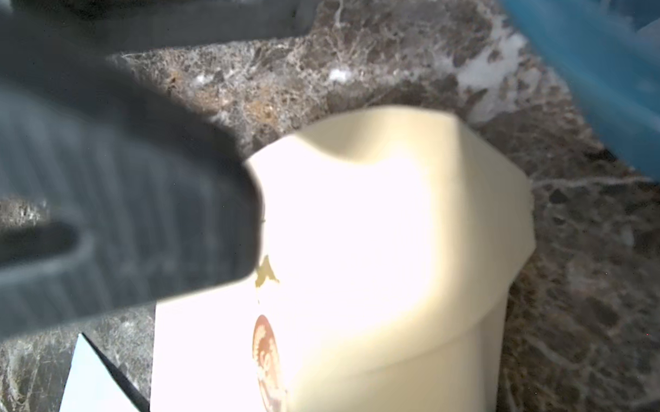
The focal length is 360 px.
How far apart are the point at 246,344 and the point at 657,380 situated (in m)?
0.131

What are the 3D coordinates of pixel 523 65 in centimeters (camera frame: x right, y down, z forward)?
(5.6, -3.7, 9.9)

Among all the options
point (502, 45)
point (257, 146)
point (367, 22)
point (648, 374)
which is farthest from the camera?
point (257, 146)

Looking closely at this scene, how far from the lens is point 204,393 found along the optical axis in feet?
0.513

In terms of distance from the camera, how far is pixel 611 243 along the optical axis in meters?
0.080

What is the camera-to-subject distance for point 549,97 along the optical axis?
0.094m

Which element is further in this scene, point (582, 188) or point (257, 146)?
point (257, 146)

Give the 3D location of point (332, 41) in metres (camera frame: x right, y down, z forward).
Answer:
(0.002, -0.057, 0.143)

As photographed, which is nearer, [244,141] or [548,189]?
[548,189]

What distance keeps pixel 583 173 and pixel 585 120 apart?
1.3cm

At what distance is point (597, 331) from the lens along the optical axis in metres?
0.080

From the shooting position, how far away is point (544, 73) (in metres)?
0.096

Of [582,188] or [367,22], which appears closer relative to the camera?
[582,188]

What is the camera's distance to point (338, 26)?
142 millimetres

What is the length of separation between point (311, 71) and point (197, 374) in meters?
0.126

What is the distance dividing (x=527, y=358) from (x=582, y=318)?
0.68 inches

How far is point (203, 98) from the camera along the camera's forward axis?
184 mm

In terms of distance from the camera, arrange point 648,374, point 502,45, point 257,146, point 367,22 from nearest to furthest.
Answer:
point 648,374, point 502,45, point 367,22, point 257,146

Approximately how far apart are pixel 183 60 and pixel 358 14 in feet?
0.333

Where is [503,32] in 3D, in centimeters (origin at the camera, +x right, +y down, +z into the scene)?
(5.2, -4.8, 10.4)

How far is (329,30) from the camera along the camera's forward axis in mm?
144

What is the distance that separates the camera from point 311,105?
0.144 metres
